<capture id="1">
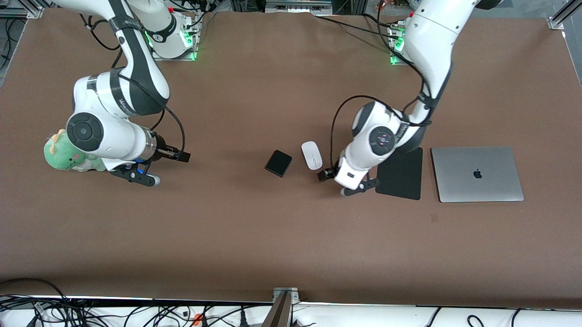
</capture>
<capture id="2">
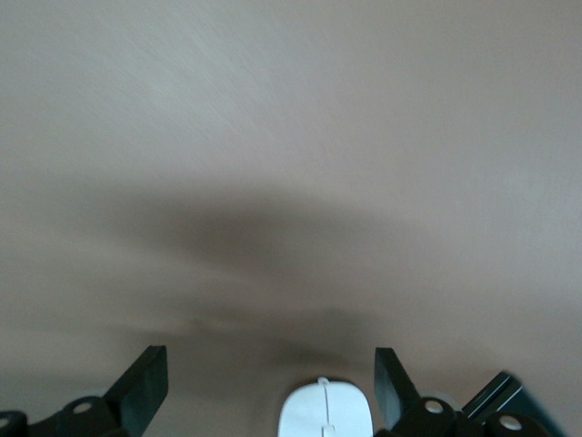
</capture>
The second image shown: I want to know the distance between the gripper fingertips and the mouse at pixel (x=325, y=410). 7.7 centimeters.
